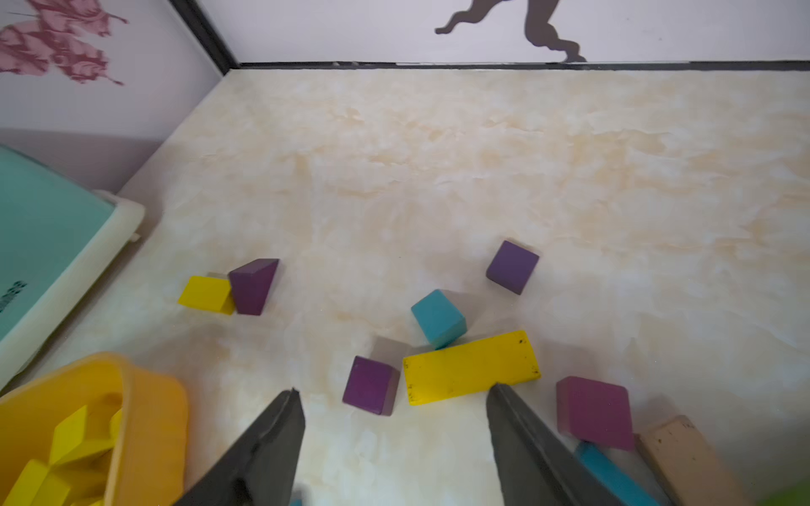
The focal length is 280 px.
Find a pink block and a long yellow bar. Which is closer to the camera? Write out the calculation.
Pink block: at (592, 403), depth ≈ 16.1 cm
Long yellow bar: at (462, 370), depth ≈ 19.8 cm
Comparison: 16.1 < 19.8
Closer: pink block
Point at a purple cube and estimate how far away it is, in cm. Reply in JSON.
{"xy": [369, 394], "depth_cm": 19.1}
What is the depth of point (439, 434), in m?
0.196
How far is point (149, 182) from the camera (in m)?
0.435
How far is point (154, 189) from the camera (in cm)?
42.4
